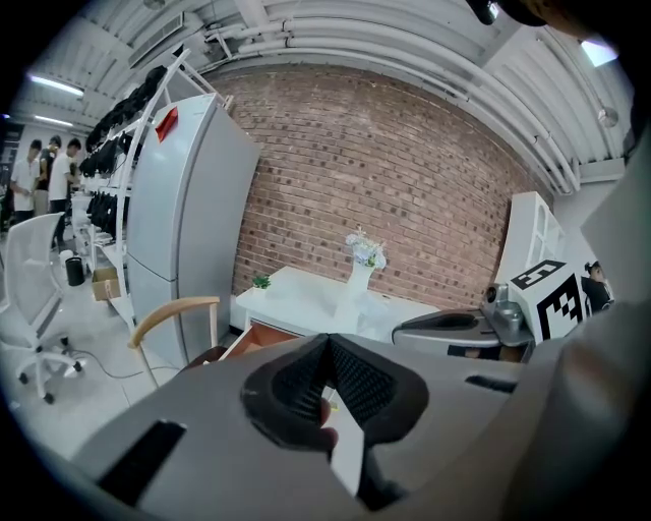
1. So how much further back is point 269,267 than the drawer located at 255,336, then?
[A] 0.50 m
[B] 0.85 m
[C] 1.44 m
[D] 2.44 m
[A]
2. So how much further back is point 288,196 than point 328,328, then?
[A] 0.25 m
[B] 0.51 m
[B]
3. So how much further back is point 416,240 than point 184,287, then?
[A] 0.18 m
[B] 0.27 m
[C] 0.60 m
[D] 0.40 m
[D]
